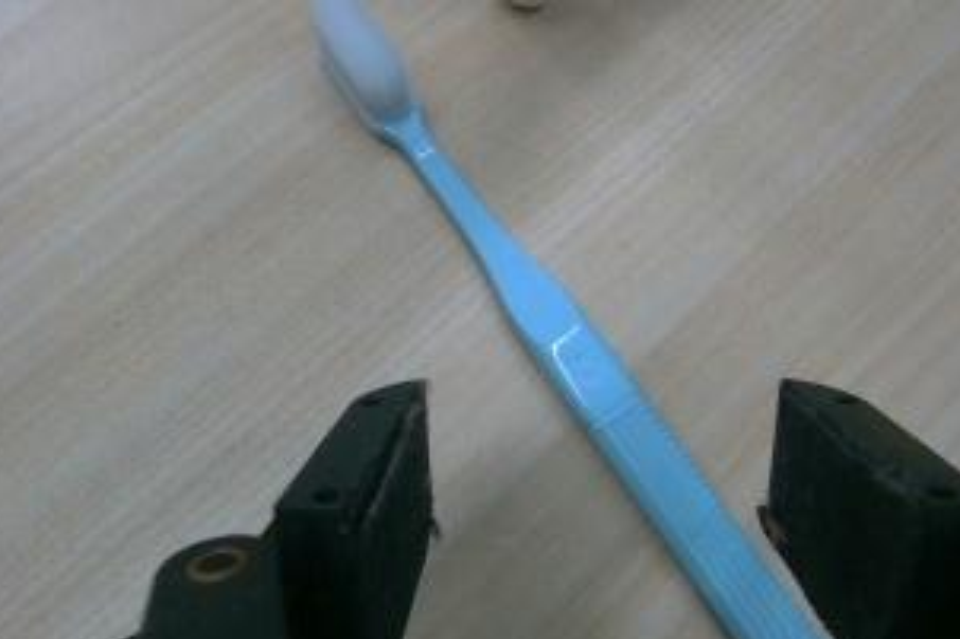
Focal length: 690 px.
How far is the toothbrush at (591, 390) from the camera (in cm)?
12.7
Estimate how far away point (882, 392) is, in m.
0.136
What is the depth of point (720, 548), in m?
0.123
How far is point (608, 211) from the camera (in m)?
0.142
